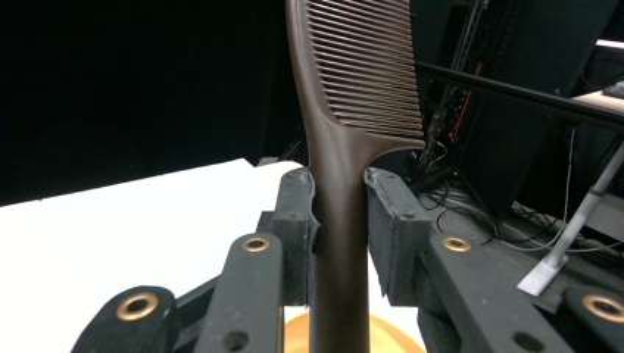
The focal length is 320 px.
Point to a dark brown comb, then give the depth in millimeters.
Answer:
(346, 111), 105 millimeters

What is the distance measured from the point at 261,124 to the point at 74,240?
0.939 meters

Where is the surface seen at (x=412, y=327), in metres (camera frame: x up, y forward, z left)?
(-0.122, 0.257, -0.082)

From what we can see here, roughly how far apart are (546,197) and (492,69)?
2.180ft

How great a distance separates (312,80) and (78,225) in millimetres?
325

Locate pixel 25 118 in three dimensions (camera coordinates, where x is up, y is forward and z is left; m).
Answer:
(0.117, 0.642, 0.577)

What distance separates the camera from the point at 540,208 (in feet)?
5.048

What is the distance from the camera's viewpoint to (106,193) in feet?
1.203

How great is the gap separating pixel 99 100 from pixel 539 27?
62.54 inches

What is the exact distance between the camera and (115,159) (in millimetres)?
814

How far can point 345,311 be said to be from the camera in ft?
0.302

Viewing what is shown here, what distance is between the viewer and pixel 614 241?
1.343m

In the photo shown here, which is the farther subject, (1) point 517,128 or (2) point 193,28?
(1) point 517,128

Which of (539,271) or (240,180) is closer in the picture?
(240,180)

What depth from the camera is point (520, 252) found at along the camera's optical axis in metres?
1.445

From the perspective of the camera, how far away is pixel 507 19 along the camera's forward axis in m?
1.466

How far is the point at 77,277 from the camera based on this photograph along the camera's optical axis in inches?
10.28

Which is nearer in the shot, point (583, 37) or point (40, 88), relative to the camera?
point (40, 88)
